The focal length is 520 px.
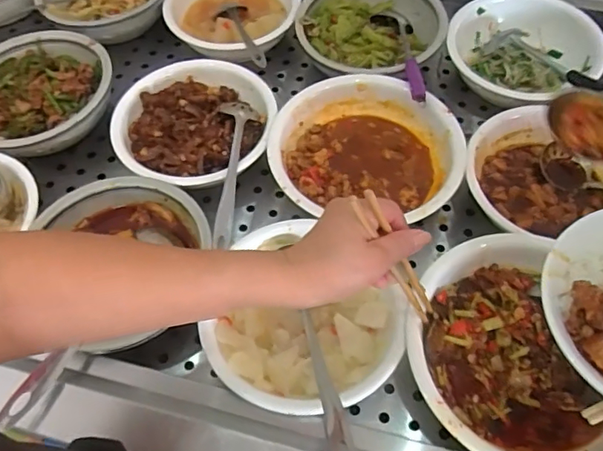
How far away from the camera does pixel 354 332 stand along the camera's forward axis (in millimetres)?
566

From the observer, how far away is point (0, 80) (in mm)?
789

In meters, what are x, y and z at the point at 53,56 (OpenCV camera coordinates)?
(-0.383, -0.261, 0.804)

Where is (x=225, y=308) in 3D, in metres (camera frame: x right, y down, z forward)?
(-0.056, 0.061, 0.384)

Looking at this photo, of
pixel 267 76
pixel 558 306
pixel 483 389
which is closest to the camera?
pixel 558 306

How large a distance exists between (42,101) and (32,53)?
11.7cm

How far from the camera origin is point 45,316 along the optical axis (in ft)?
1.098

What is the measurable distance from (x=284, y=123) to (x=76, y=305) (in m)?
0.420

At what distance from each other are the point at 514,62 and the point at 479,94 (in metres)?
0.093

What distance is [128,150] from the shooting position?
700 mm

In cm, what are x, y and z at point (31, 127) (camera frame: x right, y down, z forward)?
(-37.7, -13.6, 73.0)

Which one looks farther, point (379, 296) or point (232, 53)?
point (232, 53)

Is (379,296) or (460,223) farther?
(460,223)

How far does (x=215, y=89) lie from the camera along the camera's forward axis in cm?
77.3

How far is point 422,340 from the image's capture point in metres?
0.530

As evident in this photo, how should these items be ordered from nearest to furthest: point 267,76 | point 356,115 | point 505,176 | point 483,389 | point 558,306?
point 558,306 → point 483,389 → point 505,176 → point 356,115 → point 267,76

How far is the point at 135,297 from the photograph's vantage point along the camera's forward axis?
1.175ft

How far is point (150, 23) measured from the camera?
860mm

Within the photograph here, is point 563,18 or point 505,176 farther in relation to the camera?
point 563,18

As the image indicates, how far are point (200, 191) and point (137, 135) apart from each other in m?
0.116

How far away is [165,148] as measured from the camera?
687mm

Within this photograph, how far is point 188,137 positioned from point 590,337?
52.9 cm

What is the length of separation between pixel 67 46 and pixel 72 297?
600mm
